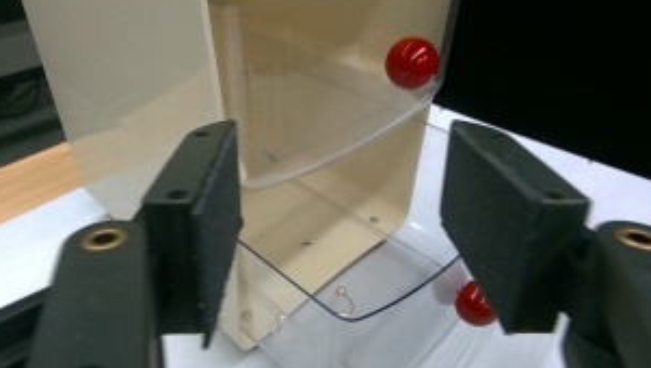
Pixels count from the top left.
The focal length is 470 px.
Prompt: If I'm looking through this camera, how far away is the surface at (319, 182)? Answer in a sentence.
Response: Along the camera's viewing axis, the surface at (319, 182) is 29.3cm out.

Prompt: distance from camera to the surface at (610, 128)? Answer in a sentence.
Response: The surface at (610, 128) lies at roughly 55.1cm from the camera.

Prompt: Am I right that the surface at (215, 143) is closer to the camera than the surface at (492, 343), or not? Answer yes or no.
Response: Yes

Prompt: I'm checking: the surface at (392, 312) further than 7cm from the camera? Answer yes or no.
Response: Yes

